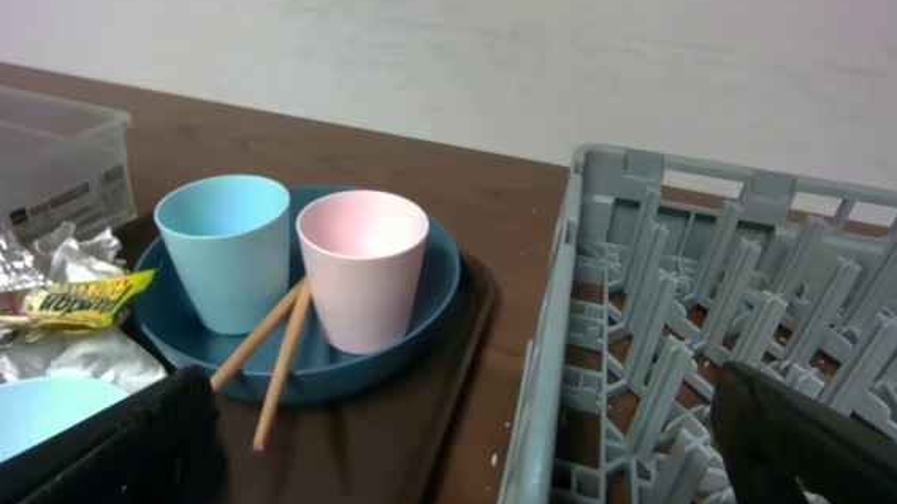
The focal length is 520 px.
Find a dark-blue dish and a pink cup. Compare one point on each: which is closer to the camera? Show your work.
Dark-blue dish: pixel (431, 281), depth ≈ 36.1 cm
Pink cup: pixel (360, 268), depth ≈ 26.7 cm
Depths: 26.7 < 36.1
Closer: pink cup
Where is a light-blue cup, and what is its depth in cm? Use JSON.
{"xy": [222, 248], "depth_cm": 27.6}
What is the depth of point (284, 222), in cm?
30.5
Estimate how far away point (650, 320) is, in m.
0.29
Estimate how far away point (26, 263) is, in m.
0.30
